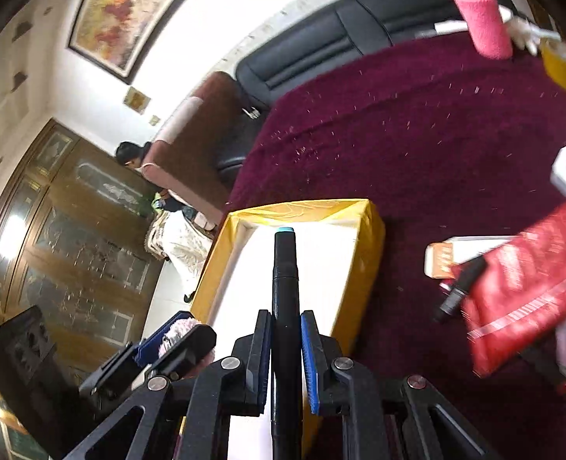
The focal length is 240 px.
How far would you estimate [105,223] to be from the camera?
244.2 cm

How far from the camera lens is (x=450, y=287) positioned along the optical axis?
0.13m

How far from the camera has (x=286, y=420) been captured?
3.15 inches

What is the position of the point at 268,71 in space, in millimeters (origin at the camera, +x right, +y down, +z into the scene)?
(-90, -1002, 1268)

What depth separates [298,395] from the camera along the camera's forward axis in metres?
0.09

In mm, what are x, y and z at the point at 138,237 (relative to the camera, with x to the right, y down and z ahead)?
(-1905, 57, 2756)

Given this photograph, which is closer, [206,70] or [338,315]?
[338,315]

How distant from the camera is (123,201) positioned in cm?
265.6

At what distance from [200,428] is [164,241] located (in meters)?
1.91

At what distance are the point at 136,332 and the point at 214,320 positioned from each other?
3020 mm

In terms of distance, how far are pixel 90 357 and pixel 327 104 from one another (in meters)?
3.35

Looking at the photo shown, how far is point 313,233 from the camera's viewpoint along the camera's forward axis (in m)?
0.28

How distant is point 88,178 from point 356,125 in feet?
10.87

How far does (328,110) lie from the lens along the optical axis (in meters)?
0.41

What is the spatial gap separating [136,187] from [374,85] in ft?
10.81

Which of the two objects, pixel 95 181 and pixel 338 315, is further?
pixel 95 181

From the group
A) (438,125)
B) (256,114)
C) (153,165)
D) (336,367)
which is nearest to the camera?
(336,367)

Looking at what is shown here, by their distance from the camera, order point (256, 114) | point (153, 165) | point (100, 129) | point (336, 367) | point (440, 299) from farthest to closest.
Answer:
point (100, 129), point (256, 114), point (153, 165), point (440, 299), point (336, 367)

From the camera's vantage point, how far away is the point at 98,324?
211.5cm

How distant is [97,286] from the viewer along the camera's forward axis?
2.22 meters

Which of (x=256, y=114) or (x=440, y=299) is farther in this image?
(x=256, y=114)

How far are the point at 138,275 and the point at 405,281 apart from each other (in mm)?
3214

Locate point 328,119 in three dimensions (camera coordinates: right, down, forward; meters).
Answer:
(0.080, -0.200, 0.392)
